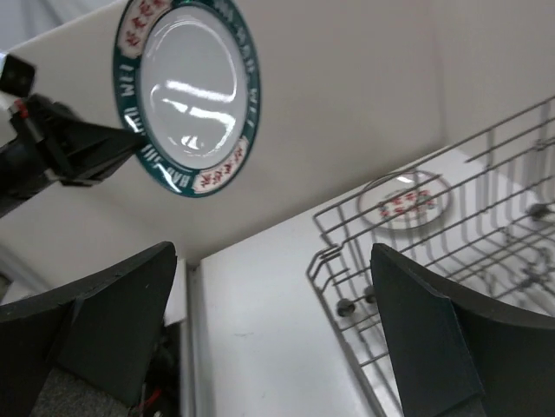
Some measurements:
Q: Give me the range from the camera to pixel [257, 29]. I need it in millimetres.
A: 637 millimetres
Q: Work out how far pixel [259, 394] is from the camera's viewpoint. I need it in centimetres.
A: 53.9 centimetres
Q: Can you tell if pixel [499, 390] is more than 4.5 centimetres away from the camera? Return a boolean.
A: true
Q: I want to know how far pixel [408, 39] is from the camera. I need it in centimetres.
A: 72.0 centimetres
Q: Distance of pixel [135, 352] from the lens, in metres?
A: 0.110 metres
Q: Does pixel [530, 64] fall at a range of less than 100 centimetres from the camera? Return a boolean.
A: true
